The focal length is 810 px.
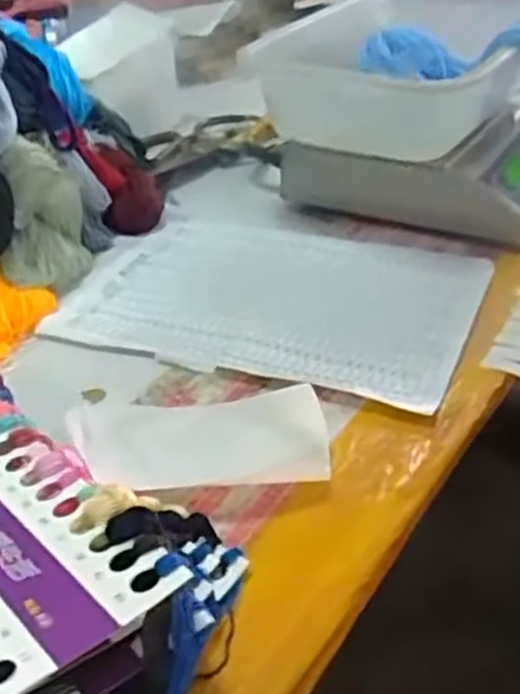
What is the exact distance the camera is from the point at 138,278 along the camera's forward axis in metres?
0.66

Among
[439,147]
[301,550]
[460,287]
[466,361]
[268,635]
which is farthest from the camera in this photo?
[439,147]

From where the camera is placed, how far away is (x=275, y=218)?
0.74 metres

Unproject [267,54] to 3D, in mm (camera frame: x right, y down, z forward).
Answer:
(6, -238, 680)

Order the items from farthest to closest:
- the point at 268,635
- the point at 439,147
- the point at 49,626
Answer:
1. the point at 439,147
2. the point at 268,635
3. the point at 49,626

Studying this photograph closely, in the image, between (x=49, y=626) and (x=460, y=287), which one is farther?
(x=460, y=287)

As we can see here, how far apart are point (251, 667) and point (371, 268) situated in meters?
0.37

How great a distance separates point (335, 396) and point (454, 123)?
0.992 feet

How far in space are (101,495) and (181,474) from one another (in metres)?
0.13

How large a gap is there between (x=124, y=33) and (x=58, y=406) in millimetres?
524

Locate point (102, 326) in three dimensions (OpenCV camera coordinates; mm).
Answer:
(-116, -15, 593)

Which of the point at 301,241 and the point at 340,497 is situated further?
the point at 301,241

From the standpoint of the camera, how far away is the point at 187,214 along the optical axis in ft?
2.47

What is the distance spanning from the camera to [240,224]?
0.73m

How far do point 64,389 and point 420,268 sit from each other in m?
0.29

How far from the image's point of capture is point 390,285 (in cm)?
62.6

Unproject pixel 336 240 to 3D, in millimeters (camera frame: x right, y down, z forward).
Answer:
(63, -88, 688)

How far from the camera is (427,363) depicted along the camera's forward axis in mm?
539

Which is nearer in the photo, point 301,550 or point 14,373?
point 301,550

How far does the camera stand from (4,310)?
590 millimetres

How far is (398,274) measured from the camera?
641mm

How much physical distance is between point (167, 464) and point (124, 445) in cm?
3.7

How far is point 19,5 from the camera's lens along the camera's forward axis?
1.38 meters
